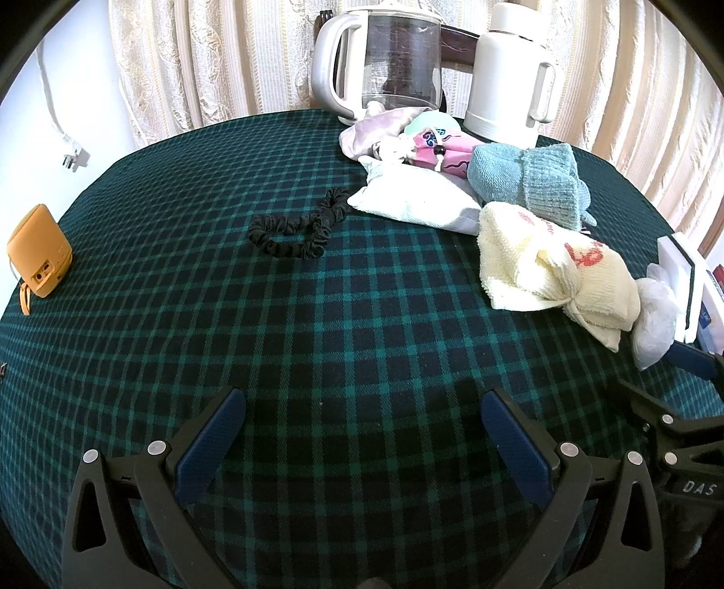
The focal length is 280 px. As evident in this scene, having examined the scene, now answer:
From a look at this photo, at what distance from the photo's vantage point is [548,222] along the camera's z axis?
142 millimetres

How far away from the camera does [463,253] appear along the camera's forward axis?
16.8cm

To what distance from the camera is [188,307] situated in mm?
140

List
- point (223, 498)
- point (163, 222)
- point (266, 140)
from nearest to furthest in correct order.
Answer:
point (223, 498) → point (163, 222) → point (266, 140)

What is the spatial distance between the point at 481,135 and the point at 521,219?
30.4 cm

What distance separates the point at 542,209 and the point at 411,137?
12.1cm

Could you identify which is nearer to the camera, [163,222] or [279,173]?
[163,222]

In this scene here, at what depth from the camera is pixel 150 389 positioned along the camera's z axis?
0.109 m

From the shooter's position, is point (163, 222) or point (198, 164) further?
point (198, 164)

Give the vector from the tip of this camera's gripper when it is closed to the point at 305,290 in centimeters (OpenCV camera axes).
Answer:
(-3.0, -4.4, 1.7)

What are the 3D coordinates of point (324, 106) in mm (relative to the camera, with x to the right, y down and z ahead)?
(-44, -233, 261)

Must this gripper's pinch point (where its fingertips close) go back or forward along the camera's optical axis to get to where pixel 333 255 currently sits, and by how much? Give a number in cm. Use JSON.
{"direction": "forward", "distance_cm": 3.4}

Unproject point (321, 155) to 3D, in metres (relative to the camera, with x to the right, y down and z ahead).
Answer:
(-0.042, -0.157, 0.256)

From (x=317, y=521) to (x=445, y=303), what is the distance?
0.120 meters

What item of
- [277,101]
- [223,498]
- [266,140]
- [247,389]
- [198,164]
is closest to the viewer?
[223,498]

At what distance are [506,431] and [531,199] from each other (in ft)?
0.446

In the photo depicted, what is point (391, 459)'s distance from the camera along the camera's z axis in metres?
0.098

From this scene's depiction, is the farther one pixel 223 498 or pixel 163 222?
pixel 163 222

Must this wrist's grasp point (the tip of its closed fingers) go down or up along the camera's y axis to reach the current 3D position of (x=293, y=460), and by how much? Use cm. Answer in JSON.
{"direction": "down", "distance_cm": 2.6}

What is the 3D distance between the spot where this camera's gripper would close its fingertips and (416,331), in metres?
0.035

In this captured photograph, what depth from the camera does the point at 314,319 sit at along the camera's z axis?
0.450 feet

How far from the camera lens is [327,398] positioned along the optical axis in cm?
11.3

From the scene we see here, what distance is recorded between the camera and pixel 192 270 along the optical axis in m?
0.158

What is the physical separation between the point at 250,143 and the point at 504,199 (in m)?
0.310

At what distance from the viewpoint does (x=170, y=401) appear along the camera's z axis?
0.107 metres

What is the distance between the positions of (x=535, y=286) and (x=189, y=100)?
2.276 feet

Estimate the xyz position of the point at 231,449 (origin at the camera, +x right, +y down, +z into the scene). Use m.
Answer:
(-0.055, 0.059, 0.097)
